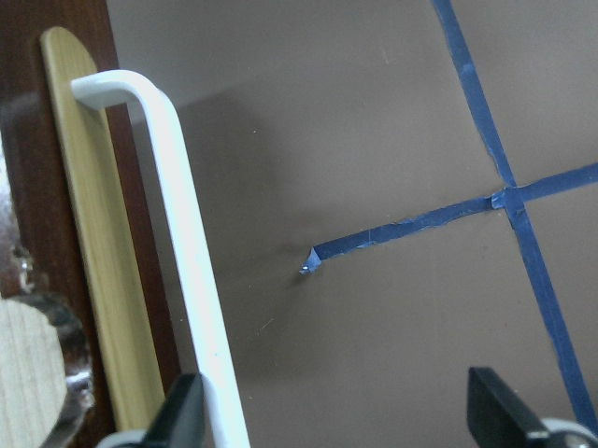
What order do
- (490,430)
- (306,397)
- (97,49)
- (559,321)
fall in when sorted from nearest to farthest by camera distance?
1. (490,430)
2. (97,49)
3. (559,321)
4. (306,397)

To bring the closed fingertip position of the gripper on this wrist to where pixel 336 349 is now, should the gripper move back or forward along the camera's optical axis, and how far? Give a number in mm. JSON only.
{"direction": "forward", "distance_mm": 105}

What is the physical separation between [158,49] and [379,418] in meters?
0.280

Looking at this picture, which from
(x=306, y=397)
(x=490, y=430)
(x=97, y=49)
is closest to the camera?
(x=490, y=430)

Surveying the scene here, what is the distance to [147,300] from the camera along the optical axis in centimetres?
16.5

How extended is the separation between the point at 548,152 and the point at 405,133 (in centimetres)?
7.9

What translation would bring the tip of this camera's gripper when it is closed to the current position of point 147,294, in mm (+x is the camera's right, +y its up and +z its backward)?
(-71, 32, -6)

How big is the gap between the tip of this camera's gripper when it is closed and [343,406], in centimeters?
11.8

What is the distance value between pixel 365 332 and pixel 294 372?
0.052m

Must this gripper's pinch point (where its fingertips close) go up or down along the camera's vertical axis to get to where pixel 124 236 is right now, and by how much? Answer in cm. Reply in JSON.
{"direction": "up", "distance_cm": 5.4}

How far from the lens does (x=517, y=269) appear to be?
0.243 metres

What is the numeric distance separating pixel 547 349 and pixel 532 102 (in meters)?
0.139

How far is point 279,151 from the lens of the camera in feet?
0.903

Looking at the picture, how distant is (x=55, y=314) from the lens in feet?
0.414

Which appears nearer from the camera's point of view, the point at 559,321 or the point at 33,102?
the point at 33,102

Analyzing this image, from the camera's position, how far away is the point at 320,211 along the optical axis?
0.882ft

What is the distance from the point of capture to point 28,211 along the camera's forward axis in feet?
0.415

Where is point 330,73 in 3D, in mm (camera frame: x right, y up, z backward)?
(16, 92, -269)

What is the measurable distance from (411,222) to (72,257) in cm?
18.3

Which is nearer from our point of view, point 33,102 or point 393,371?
point 33,102

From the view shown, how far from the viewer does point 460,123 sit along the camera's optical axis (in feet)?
0.824

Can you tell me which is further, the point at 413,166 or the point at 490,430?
the point at 413,166

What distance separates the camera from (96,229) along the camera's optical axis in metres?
0.144

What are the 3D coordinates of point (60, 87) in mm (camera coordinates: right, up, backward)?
(-83, 46, -147)

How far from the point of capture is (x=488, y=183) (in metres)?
0.247

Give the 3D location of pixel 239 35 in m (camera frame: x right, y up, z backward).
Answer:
(-0.042, 0.121, -0.283)
